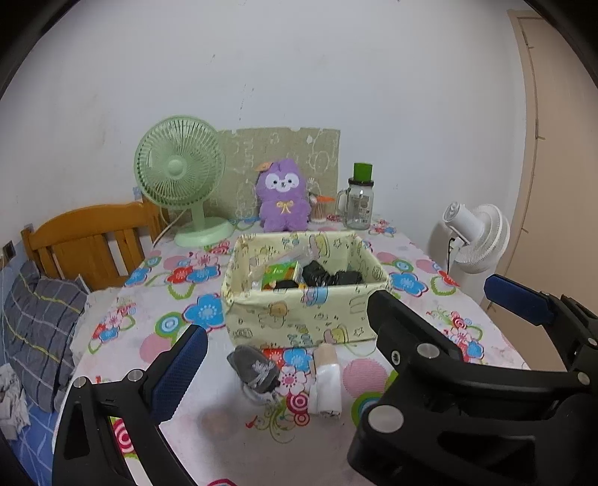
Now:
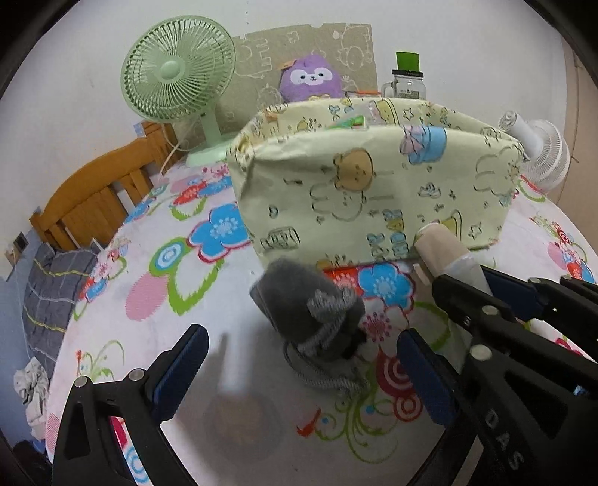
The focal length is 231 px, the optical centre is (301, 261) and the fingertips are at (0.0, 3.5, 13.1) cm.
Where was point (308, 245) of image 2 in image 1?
[256, 337]
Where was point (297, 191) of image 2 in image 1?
[252, 315]
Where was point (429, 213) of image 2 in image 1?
[322, 326]
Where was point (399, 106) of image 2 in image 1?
[331, 238]
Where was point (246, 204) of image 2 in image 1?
[227, 317]
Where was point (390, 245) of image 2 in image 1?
[301, 340]
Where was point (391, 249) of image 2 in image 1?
[301, 341]
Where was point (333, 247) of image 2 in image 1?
[269, 339]
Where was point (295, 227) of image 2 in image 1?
[250, 328]
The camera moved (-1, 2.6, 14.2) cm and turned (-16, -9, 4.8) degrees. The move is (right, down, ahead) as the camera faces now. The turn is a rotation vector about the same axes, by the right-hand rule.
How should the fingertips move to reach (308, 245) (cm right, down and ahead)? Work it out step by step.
Match in image 1: (256, 337)
Lens distortion: too large to triangulate
Estimated depth ≈ 14.0 cm
Right of the camera = (x - centre x) × depth / focal length = (308 - 301) × 14.0 / 231 = 0.4 cm
Down from the camera = (y - centre y) × depth / focal length = (245 - 261) × 14.0 / 231 = -1.0 cm
From the fingertips = (right, down, depth) - fingertips = (0.4, -1.0, 14.0) - (0.0, 3.5, 13.1) = (0.4, -4.5, 0.9) cm
Between the fingers? no
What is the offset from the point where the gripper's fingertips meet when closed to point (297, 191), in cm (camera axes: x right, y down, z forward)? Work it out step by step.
Match in image 1: (252, 315)
Lens distortion: too large to triangulate
Estimated depth ≈ 11.3 cm
Right of the camera = (x - centre x) × depth / focal length = (297 - 301) × 11.3 / 231 = -0.2 cm
Down from the camera = (y - centre y) × depth / focal length = (191 - 261) × 11.3 / 231 = -3.4 cm
From the fingertips = (right, down, depth) - fingertips = (-0.2, -3.4, 11.3) - (0.0, 3.5, 13.1) = (-0.2, -6.9, -1.8) cm
Between the fingers? no
